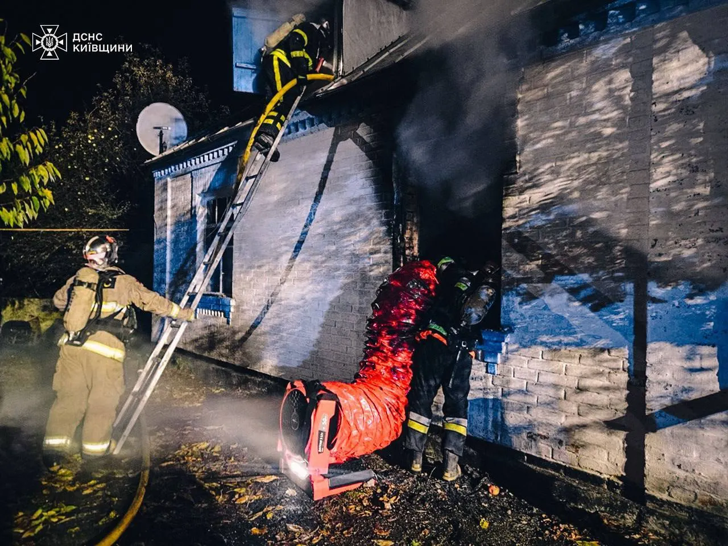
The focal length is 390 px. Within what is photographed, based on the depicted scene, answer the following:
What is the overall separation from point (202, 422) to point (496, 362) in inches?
170

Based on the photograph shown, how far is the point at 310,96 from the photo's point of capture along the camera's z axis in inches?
227

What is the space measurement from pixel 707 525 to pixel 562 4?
4388 mm

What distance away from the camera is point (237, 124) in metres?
7.07

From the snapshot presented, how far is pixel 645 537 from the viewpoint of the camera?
313cm

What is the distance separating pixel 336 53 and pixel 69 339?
555cm

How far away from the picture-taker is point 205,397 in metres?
7.05

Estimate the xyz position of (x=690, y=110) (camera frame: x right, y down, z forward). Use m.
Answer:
(2.50, -1.25, 3.02)

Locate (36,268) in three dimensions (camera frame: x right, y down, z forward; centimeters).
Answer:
(-961, -13, 1155)

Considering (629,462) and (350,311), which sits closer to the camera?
(629,462)

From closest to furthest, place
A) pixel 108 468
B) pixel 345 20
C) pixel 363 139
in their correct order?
pixel 108 468
pixel 363 139
pixel 345 20

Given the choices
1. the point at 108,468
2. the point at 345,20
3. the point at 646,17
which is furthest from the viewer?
the point at 345,20

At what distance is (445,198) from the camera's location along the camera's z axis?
199 inches

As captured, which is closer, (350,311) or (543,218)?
(543,218)

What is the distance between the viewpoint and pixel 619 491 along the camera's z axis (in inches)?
130

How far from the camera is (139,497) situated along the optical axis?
359 centimetres

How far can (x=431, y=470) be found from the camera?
13.9 ft

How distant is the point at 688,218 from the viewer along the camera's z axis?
119 inches

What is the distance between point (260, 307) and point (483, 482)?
444 cm

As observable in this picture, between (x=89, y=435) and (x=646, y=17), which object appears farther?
(x=89, y=435)

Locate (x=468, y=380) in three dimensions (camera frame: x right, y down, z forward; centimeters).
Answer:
(108, 111, 406)

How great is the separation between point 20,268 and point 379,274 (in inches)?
472

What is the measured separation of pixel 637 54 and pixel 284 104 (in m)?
4.43
